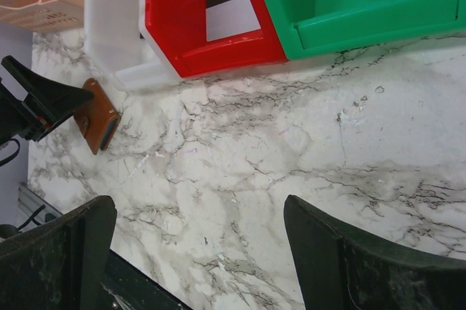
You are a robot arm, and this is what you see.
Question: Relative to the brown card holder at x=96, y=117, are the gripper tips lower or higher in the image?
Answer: lower

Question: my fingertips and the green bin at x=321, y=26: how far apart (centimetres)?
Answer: 15 cm

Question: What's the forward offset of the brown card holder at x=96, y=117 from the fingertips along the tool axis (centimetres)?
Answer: 27 cm

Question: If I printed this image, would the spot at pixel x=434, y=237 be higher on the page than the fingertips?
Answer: no

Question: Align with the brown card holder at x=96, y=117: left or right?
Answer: left

